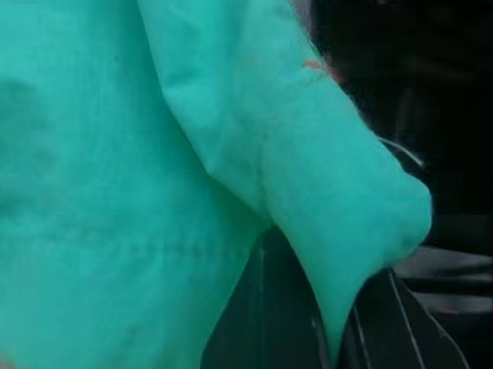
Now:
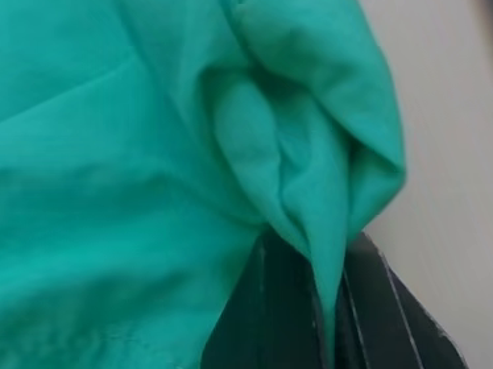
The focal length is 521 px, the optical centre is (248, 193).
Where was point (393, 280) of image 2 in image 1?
on the gripper
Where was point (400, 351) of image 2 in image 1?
on the gripper
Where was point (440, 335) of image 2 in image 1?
on the gripper
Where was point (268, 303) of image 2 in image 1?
on the gripper
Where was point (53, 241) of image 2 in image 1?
out of view
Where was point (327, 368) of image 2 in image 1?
on the gripper
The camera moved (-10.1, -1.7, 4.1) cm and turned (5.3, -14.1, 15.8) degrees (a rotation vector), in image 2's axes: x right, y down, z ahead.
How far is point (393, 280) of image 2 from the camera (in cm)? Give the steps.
In image 1: it moves with the camera, so can't triangulate
Estimated depth ≈ 6.8 cm
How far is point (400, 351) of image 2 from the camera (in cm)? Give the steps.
In image 1: it moves with the camera, so can't triangulate
Estimated depth ≈ 6.3 cm
